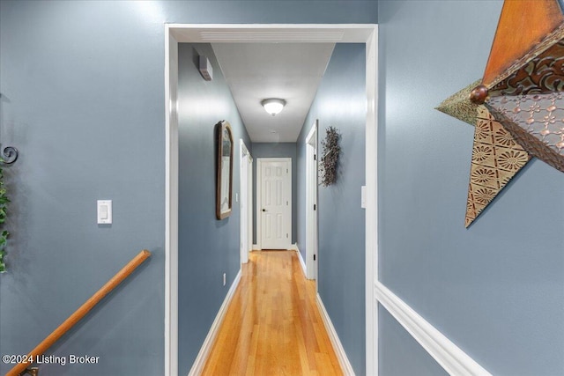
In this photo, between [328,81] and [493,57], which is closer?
[493,57]

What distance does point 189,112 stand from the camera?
191 cm

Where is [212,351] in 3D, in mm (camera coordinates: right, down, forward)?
(-544, 1289, 2361)

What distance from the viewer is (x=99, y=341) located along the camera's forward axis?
145 cm

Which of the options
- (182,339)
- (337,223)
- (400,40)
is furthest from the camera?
(337,223)

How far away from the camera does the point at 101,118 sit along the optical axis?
1.47 metres

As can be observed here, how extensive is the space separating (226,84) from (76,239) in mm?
2223

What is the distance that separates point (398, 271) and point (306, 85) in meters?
2.61

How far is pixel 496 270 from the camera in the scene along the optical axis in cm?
67

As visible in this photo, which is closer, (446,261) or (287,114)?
(446,261)

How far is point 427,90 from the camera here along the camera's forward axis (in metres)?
0.97

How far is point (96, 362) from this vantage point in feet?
4.75

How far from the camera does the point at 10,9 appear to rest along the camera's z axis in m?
1.46

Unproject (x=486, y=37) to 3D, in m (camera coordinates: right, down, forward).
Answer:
(0.48, -0.35, 0.70)

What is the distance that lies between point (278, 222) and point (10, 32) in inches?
209

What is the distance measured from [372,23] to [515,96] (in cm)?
119

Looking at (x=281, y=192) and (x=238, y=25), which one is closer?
(x=238, y=25)

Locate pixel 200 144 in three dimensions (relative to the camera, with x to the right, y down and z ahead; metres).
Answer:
(-0.59, -0.31, 2.16)

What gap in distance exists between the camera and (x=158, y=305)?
146 centimetres

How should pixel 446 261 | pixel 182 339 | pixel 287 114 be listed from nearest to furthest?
pixel 446 261 → pixel 182 339 → pixel 287 114

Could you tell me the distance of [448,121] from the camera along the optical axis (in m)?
0.86

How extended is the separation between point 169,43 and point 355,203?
1.33 m

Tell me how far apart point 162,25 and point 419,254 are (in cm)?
153
